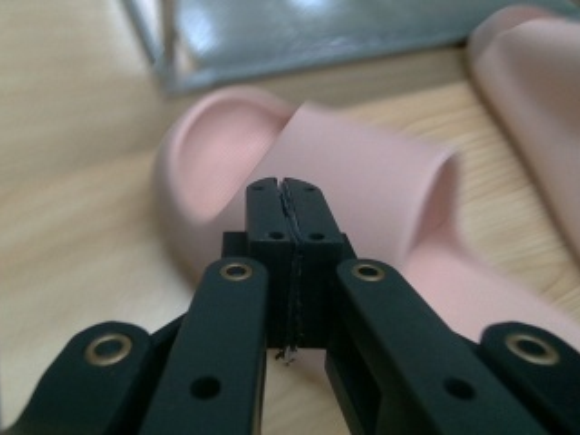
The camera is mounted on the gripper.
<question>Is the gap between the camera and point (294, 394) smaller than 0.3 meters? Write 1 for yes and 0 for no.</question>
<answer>1</answer>
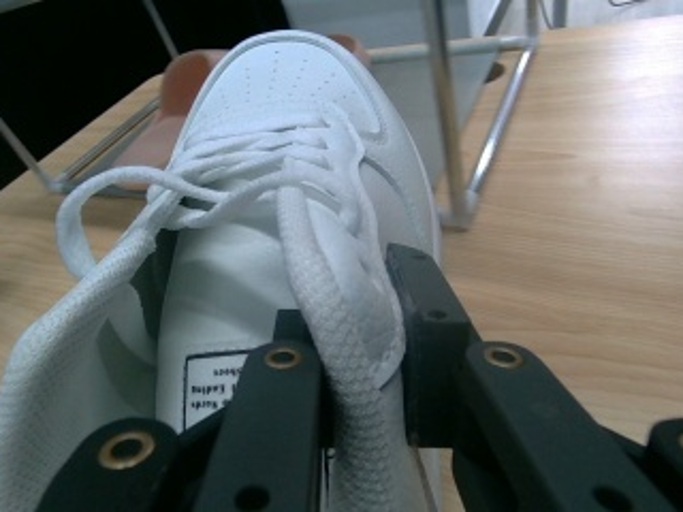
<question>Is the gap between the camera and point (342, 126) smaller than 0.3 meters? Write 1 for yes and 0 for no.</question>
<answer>1</answer>
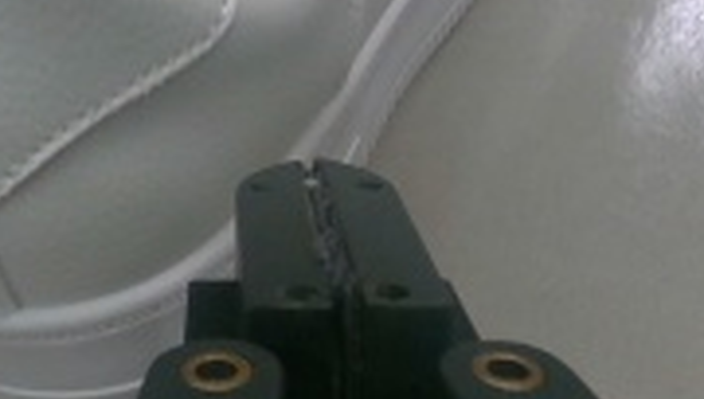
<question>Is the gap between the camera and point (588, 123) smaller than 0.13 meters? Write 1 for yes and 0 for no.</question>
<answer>0</answer>
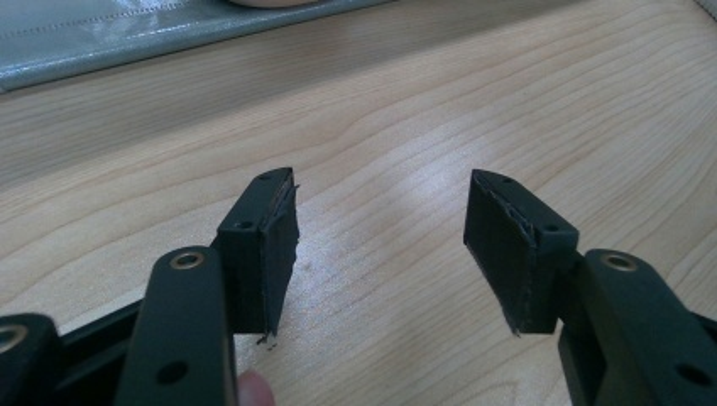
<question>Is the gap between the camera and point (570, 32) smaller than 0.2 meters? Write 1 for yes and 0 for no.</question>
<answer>0</answer>
